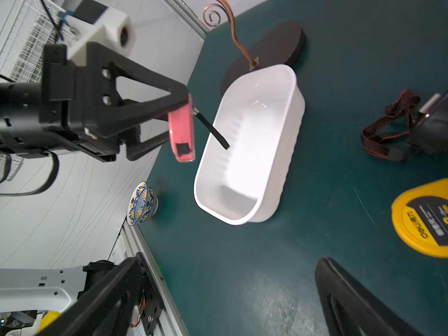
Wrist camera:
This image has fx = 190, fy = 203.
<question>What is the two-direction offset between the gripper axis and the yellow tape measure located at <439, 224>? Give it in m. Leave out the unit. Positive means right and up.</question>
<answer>0.187, -0.029</answer>
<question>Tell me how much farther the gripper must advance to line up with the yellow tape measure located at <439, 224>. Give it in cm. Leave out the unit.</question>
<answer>6.3</answer>
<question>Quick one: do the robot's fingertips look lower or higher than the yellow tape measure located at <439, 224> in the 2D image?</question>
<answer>lower</answer>
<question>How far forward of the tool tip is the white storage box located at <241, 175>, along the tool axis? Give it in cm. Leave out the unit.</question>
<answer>26.1</answer>
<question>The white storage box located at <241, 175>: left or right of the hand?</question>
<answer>right</answer>
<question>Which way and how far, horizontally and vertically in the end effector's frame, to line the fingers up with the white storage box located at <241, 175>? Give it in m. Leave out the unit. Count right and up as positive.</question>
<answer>0.035, -0.096</answer>
